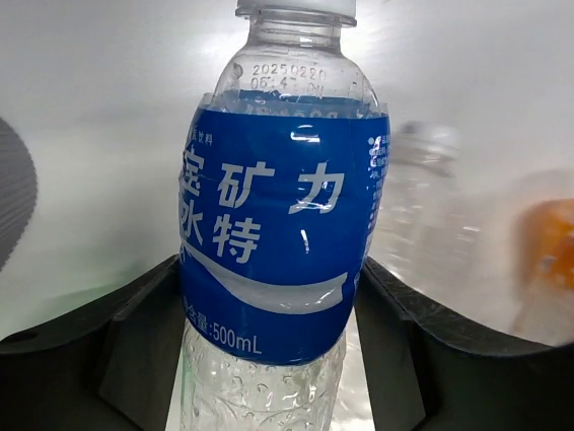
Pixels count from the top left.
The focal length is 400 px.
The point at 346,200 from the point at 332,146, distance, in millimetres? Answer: 15 millimetres
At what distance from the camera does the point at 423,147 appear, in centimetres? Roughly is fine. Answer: 26 centimetres
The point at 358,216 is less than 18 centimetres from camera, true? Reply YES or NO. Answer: YES
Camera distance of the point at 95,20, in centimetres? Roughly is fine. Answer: 25 centimetres
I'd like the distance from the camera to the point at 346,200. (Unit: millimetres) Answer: 101 millimetres
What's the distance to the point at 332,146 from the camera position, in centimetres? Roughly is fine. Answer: 9 centimetres
